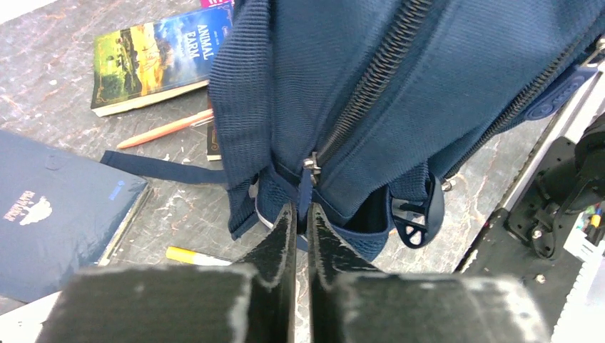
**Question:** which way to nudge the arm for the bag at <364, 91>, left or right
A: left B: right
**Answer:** B: right

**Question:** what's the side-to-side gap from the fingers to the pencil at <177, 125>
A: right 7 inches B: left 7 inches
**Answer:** B: left 7 inches

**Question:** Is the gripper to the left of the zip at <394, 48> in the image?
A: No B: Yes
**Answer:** B: Yes

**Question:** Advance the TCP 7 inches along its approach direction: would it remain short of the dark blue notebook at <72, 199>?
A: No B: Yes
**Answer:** A: No

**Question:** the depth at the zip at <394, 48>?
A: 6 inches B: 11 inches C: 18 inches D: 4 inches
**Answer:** D: 4 inches

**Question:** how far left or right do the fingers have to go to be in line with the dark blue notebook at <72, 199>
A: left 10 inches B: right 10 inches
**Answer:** A: left 10 inches

